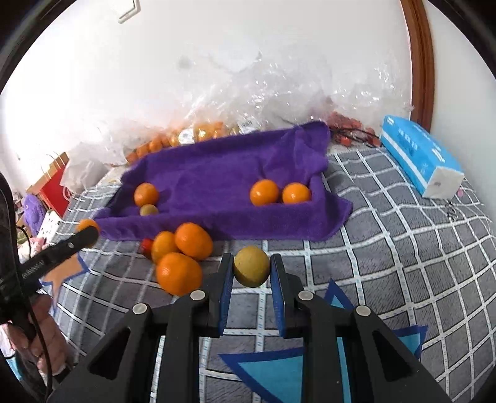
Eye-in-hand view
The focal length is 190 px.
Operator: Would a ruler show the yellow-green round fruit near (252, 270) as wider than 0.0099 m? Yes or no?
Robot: Yes.
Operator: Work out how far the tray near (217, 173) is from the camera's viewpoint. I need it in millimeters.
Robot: 306 mm.
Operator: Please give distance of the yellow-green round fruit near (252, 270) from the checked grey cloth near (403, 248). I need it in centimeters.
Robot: 15.8 cm.
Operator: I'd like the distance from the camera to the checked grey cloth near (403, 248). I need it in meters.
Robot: 0.145 m.
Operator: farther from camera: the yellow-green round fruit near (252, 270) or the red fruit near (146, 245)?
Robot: The red fruit.
